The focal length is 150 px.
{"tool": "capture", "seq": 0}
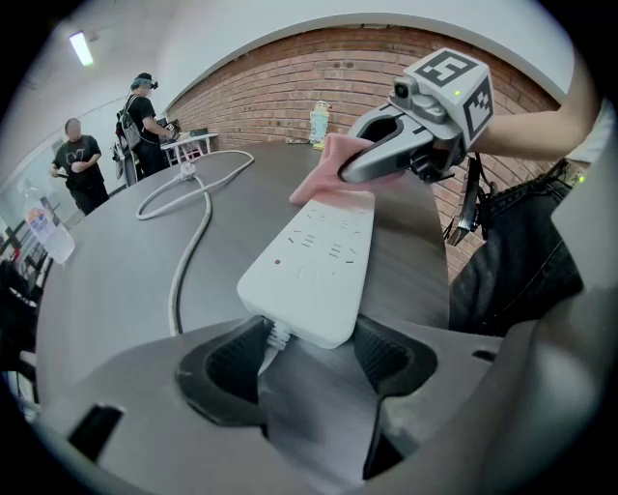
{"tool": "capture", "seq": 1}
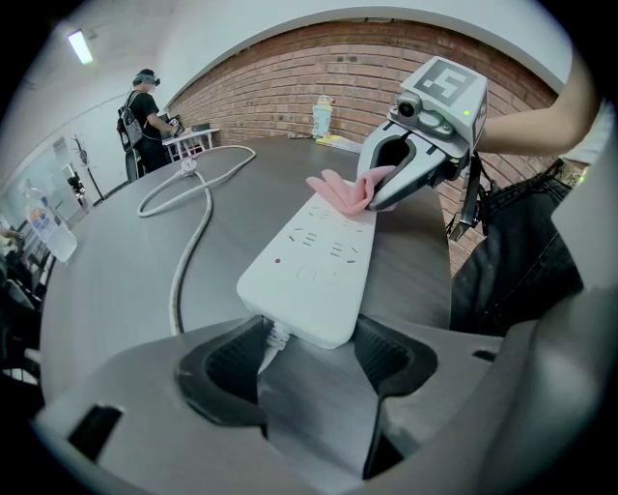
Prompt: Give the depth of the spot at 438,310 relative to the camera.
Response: Around 117 mm.

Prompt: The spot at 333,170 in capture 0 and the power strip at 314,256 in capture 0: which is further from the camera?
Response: The spot at 333,170 in capture 0.

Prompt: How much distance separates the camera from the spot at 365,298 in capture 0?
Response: Around 128 mm.

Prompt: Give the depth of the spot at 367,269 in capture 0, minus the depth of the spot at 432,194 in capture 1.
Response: -171 mm.

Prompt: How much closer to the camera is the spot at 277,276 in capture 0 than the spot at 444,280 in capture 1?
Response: 39 mm.

